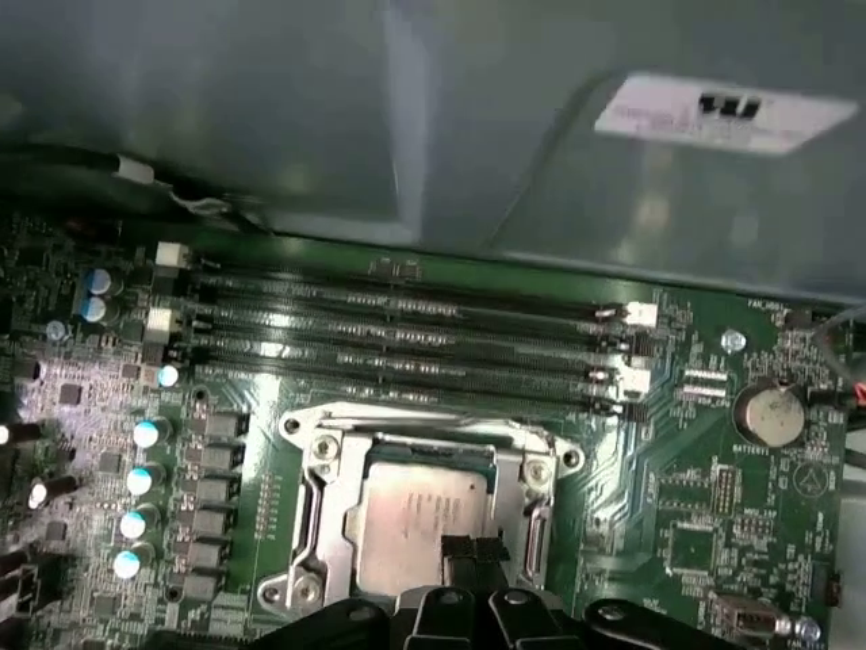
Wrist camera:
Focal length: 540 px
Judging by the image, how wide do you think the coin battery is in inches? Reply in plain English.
The coin battery is roughly 0.9 in across.
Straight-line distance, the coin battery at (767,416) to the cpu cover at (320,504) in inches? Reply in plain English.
A string stretched from the coin battery to the cpu cover would measure 6.0 in.
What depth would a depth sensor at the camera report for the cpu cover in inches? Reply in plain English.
The camera's distance to the cpu cover comes out to 6.8 in.
